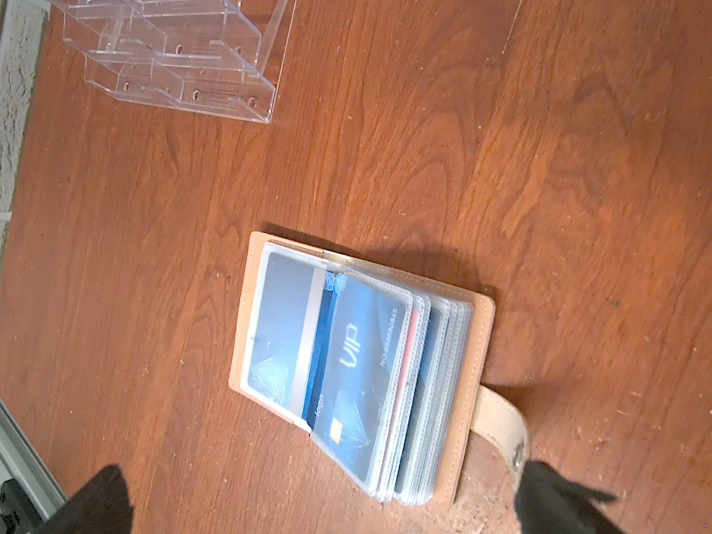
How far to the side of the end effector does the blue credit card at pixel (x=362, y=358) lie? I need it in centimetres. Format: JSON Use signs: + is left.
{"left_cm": -1.7}
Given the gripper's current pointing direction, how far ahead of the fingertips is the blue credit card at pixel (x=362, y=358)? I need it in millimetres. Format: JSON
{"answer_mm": 110}
